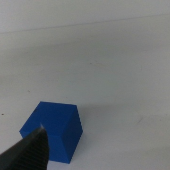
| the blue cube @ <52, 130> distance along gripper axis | 96 mm |
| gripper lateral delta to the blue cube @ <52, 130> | 58 mm to the left |
